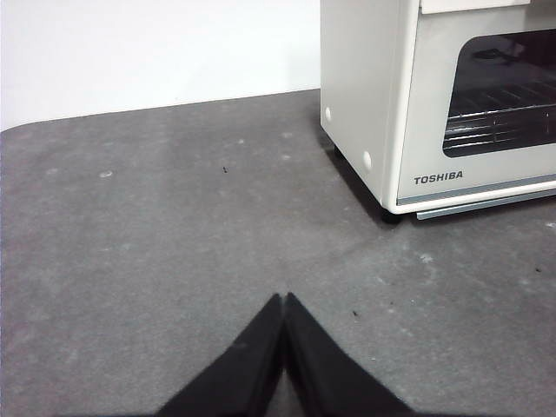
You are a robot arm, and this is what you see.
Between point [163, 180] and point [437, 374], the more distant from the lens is point [163, 180].
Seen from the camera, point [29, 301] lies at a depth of 30.3 cm.
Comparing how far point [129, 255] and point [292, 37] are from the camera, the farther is point [292, 37].
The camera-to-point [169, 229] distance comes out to 37.3 cm.
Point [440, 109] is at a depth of 28.6 cm.
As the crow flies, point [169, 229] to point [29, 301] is 12.3 cm.
